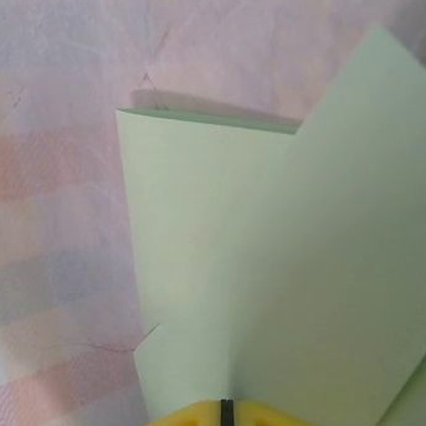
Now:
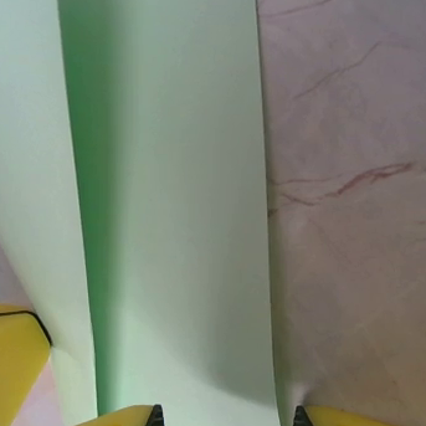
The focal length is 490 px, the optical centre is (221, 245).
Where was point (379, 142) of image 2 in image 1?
out of view
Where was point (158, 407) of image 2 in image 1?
on the gripper
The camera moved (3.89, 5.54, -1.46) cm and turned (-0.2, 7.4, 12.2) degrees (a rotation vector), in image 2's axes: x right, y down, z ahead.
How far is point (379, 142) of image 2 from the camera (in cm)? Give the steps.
In image 1: out of view, so can't triangulate
Depth ≈ 6.1 cm
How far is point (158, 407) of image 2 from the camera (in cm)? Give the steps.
In image 1: it moves with the camera, so can't triangulate
Depth ≈ 8.8 cm
